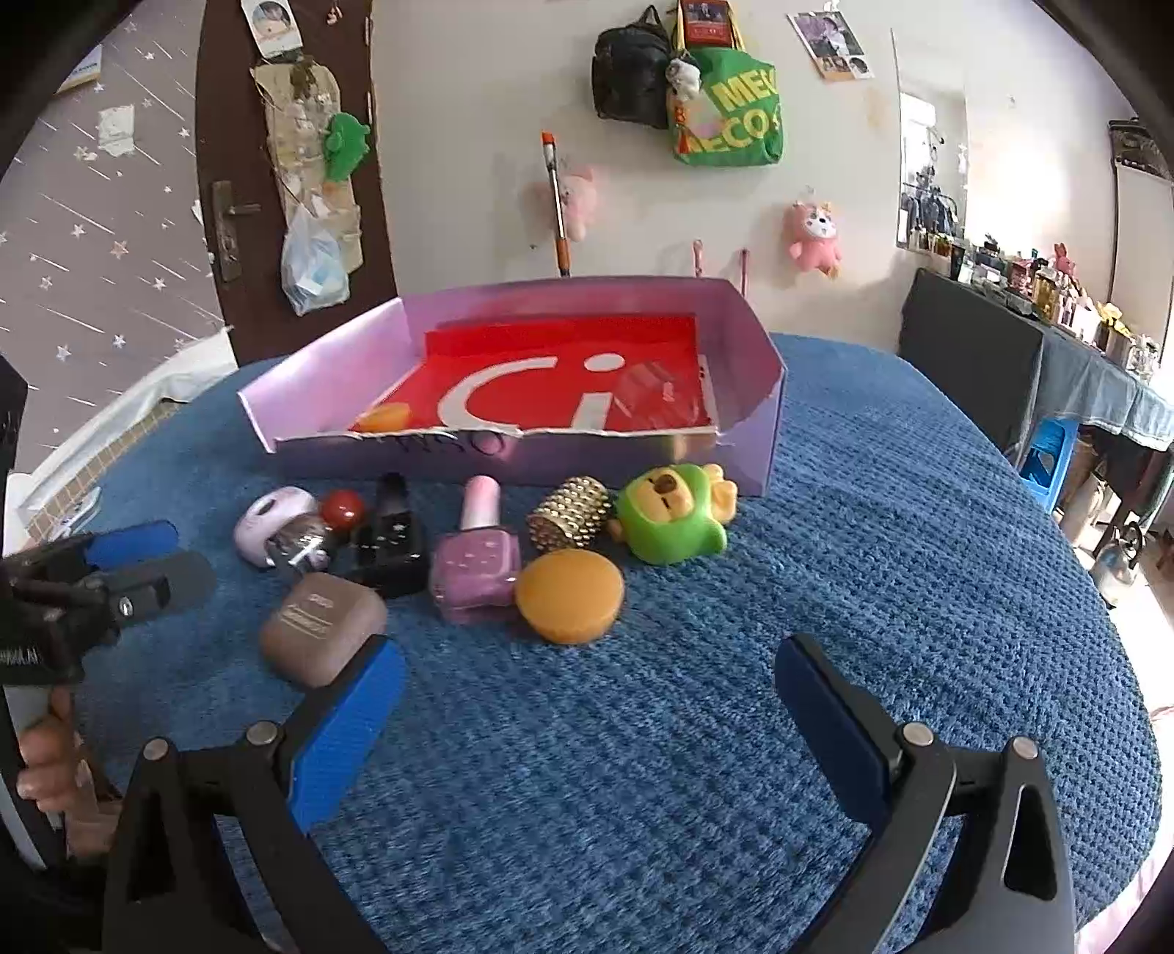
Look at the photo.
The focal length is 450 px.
### Sweeping your eyes across the image from left to right, which do you reach first, the gold studded cylinder at [572, 514] or the red ball at [344, 508]?
the red ball

### Does moving the black bottle at [389, 544] a short way to the left in the image take it farther from the gold studded cylinder at [572, 514]?
yes

### To slide the red ball at [344, 508] horizontally in the image until it touches the green toy at [674, 511], which way does the red ball at [344, 508] move, right or left?
right

